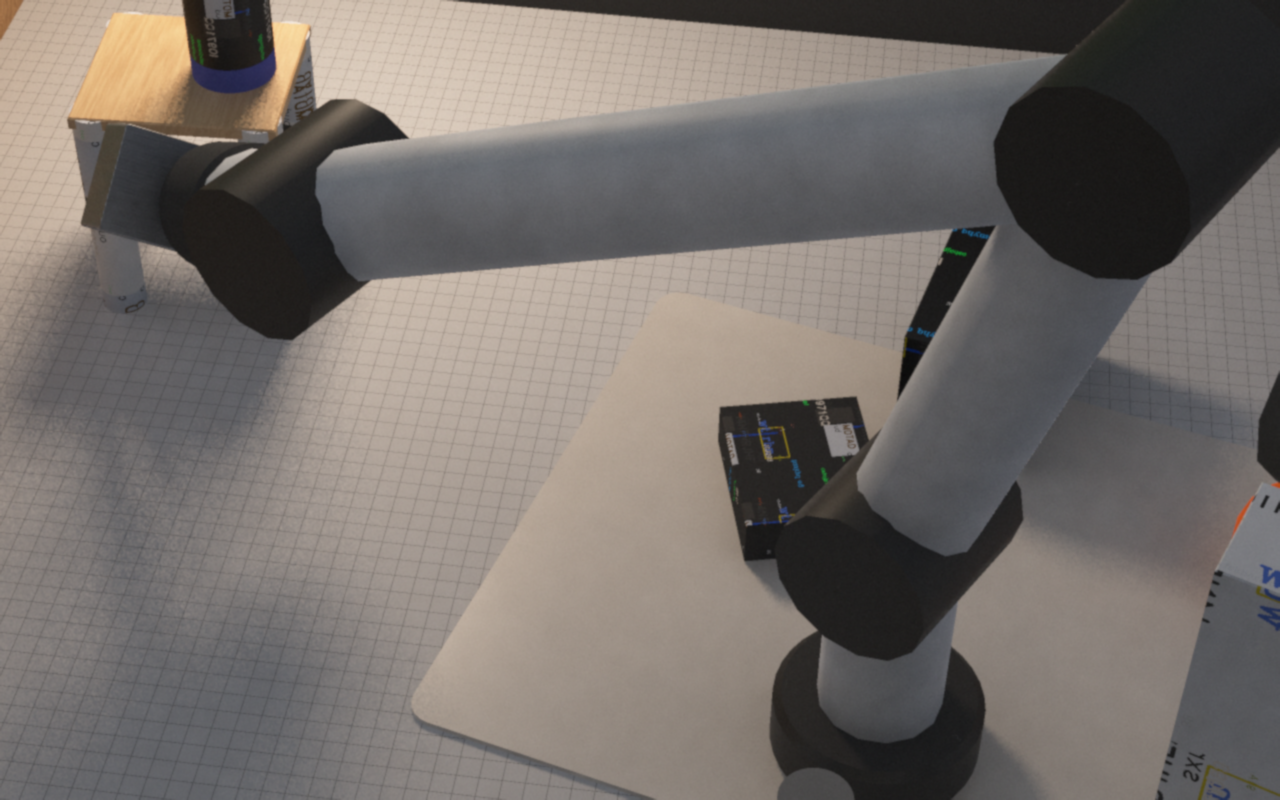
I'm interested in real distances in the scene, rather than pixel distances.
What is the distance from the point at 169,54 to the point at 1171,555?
1.998ft

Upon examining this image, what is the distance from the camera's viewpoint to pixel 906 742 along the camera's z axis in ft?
3.638

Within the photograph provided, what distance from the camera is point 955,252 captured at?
1.301 meters

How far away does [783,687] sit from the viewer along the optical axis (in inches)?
44.57

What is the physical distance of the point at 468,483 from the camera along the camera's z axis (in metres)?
1.282

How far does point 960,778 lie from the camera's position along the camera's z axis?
3.673 feet

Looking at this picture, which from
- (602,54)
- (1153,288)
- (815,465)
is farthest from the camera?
(602,54)

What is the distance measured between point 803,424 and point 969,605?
0.134 meters

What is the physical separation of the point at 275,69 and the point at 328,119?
28.1 cm

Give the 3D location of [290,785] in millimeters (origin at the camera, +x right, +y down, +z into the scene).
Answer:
(-165, 182, 1133)

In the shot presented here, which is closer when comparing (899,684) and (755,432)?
(899,684)

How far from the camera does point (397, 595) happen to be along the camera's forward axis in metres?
1.222

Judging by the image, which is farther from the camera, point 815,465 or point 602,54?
point 602,54

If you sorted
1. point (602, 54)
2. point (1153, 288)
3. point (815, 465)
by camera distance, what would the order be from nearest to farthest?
point (815, 465) → point (1153, 288) → point (602, 54)

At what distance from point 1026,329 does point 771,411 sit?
0.393 metres

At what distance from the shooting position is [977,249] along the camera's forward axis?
51.29 inches

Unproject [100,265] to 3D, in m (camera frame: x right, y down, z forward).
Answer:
(-0.306, -0.076, 1.358)

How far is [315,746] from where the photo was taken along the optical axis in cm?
115.0

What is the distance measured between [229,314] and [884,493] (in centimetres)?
51.4

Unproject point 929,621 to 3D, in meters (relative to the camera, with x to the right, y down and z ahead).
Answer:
(0.123, 0.094, 1.017)

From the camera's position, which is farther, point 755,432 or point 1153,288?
point 1153,288

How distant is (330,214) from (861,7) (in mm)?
649

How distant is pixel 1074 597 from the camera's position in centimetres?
122.4
